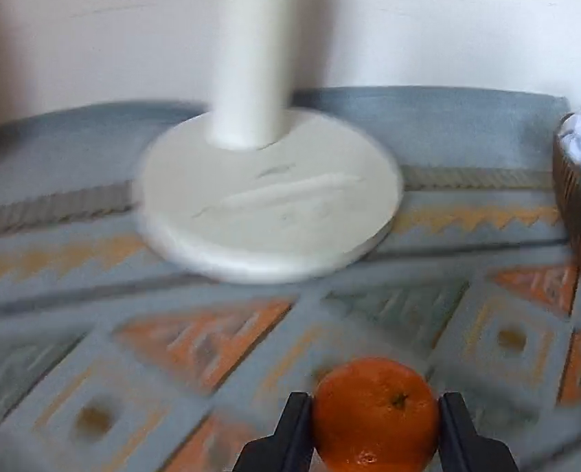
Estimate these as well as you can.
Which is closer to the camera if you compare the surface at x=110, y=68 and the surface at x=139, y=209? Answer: The surface at x=139, y=209
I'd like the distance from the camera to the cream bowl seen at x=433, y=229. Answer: No cream bowl in this image
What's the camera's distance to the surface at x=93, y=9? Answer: About 23.8 cm
